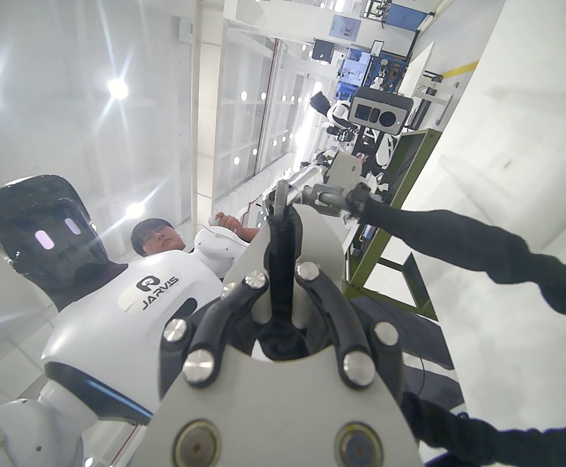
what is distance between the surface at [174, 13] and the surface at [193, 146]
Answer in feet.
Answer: approx. 6.7 ft
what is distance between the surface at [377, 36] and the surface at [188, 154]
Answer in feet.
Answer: approx. 16.3 ft
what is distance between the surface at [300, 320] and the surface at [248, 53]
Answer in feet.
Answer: approx. 19.9 ft
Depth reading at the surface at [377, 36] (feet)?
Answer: approx. 14.9 ft
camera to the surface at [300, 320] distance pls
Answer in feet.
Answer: approx. 0.3 ft
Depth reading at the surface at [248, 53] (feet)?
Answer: approx. 15.3 ft
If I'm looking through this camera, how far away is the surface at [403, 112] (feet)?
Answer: approx. 0.7 ft
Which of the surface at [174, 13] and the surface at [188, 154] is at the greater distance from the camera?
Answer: the surface at [188, 154]
